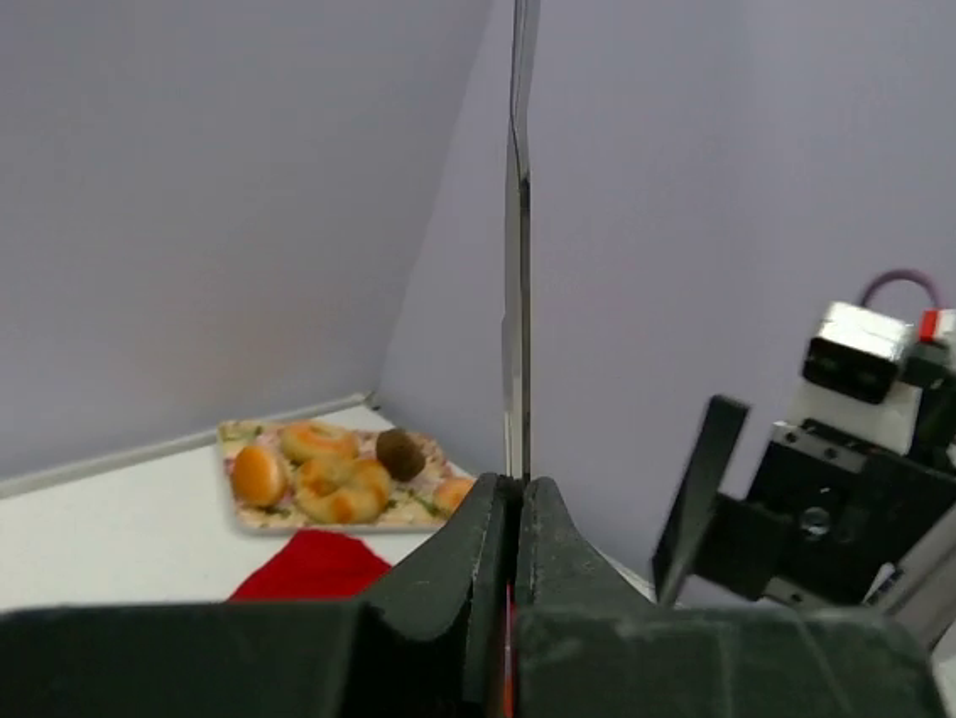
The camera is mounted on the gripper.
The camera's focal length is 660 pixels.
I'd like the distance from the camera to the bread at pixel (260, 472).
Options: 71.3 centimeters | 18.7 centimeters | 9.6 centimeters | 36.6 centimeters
71.3 centimeters

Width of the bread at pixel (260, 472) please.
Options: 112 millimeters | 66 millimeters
66 millimeters

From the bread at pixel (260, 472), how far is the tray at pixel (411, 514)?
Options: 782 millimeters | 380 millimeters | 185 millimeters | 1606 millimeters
185 millimeters

